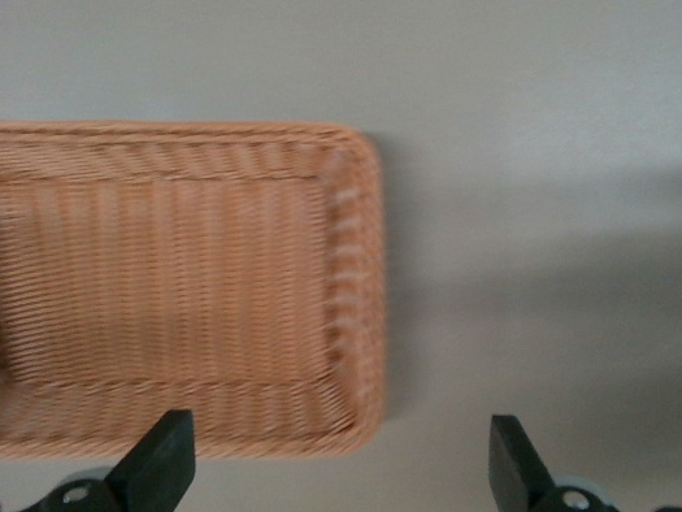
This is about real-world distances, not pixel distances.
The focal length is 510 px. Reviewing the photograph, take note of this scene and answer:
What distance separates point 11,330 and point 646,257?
540mm

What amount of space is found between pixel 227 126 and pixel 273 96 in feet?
0.245

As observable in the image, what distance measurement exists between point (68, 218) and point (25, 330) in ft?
0.335

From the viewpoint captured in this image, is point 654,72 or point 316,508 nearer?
point 654,72

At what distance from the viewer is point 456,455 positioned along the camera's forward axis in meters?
0.445

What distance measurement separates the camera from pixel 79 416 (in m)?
0.410

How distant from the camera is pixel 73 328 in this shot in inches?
16.99

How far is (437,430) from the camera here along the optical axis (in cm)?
44.3

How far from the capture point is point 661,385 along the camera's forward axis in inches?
17.06

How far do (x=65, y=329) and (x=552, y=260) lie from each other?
16.30 inches

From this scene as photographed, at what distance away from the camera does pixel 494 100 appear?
0.403 metres

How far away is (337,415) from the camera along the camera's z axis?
394 mm

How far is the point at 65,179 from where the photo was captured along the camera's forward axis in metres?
0.410

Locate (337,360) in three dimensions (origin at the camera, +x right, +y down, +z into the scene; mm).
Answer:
(-3, 87, 421)

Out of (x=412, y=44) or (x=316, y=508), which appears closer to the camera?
(x=412, y=44)

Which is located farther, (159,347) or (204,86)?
(159,347)

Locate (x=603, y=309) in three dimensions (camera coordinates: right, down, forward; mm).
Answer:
(230, 47, 426)

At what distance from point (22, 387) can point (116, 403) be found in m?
0.083

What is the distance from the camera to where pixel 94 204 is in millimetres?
415

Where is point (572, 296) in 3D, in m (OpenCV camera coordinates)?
(0.201, 0.036, 0.425)

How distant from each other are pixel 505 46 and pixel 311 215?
20.9cm
